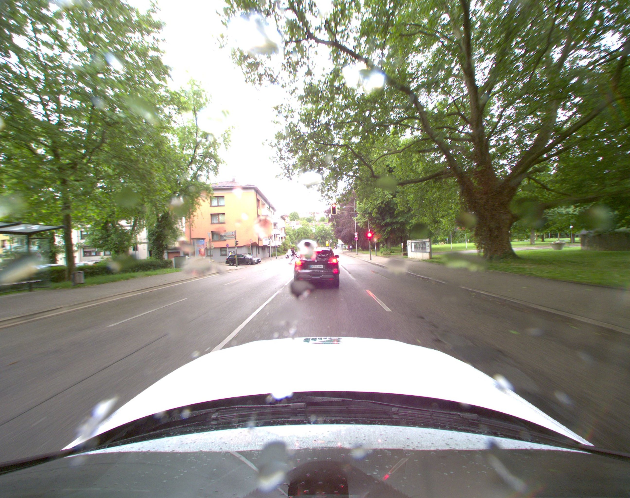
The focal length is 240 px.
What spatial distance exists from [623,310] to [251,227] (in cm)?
3777

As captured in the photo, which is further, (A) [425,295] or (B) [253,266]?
(B) [253,266]

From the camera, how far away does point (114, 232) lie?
22.6 meters

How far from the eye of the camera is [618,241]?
19.8m

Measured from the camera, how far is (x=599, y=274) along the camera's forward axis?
25.0 ft

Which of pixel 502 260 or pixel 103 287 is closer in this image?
pixel 103 287

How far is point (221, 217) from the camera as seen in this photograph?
38310mm

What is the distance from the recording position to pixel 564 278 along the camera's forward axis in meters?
7.81

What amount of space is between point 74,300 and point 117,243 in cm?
1833

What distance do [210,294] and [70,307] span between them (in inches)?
160

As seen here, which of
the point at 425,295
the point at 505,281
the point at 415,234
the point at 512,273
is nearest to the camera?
the point at 425,295

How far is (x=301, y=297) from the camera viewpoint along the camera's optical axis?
864cm

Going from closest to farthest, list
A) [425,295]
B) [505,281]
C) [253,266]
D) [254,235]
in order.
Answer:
[425,295] → [505,281] → [253,266] → [254,235]

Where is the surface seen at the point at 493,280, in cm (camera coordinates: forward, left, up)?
(866, -640, -121)

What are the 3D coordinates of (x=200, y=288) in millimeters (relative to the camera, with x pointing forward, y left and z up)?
(10443, 5247, -1798)

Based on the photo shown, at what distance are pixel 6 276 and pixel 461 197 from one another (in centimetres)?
2263

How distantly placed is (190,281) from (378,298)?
37.2ft

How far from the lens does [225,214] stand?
124 ft

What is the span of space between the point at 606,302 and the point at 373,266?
14.3 m

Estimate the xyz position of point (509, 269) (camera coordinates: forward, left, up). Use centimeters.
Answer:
(1029, -828, -96)

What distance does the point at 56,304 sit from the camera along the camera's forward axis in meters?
7.65

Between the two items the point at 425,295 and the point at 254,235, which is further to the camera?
the point at 254,235

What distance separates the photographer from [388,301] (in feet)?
22.0
